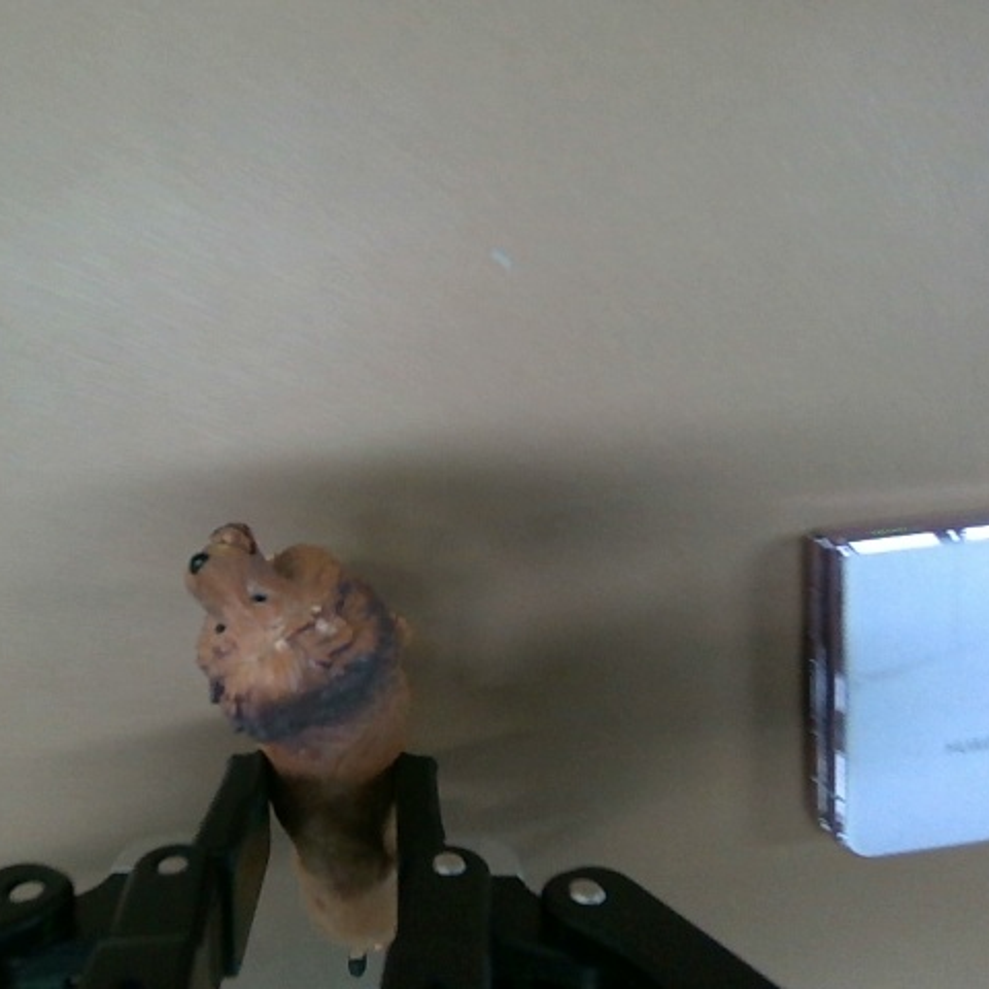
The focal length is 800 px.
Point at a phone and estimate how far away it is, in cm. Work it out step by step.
Position in the image: (919, 608)
Edge pixels: (917, 526), (929, 847)
Apparent size = sqrt((929 - 917)**2 + (847 - 526)**2) = 321 px
Real size ~ 8.5 cm
Distance from the camera = focal length * real size / apparent size = 800 * 8.5 / 321 = 21.2 cm
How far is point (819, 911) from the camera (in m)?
0.23
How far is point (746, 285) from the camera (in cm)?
20.0
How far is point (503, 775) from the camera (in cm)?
21.5
